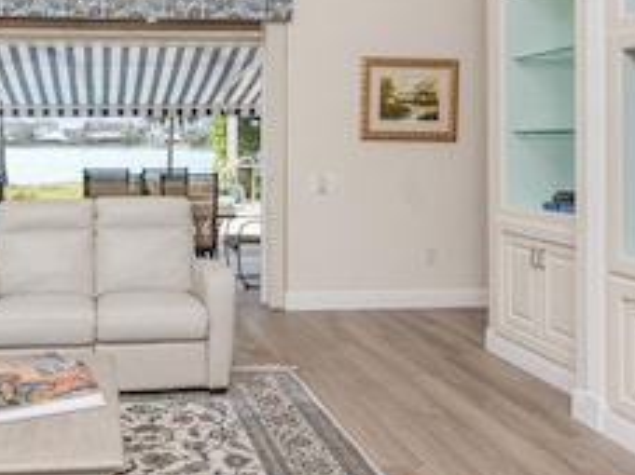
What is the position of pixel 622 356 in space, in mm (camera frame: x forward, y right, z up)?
(3485, 1198, -451)

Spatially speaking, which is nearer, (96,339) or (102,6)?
(96,339)

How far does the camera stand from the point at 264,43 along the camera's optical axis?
5.55 metres

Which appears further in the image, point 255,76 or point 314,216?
point 255,76

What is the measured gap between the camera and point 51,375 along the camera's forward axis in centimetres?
235

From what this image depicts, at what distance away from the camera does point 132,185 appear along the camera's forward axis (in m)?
7.79

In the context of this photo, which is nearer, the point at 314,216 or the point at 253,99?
the point at 314,216

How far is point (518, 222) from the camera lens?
4.43m

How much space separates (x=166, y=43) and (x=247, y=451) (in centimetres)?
515

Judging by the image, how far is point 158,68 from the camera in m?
9.91

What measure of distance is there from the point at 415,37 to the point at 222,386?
3.22 metres

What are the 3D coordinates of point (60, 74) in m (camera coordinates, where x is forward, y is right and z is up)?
(9.77, -3.68, 2.32)

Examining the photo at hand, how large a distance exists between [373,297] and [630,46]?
295 centimetres

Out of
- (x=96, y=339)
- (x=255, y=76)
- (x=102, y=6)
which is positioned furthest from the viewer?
(x=255, y=76)

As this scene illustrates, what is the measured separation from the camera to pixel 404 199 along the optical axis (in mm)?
5811

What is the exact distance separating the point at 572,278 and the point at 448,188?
6.36 ft

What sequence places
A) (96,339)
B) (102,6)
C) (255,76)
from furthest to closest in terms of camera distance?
(255,76) > (102,6) > (96,339)

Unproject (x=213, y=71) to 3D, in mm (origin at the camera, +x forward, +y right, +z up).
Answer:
(10058, -1495, 2356)

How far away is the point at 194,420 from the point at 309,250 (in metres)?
2.41

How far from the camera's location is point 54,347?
3419 mm

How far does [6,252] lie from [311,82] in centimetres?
270

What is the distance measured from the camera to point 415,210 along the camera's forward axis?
5.85 m

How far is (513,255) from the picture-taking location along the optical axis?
4494 mm
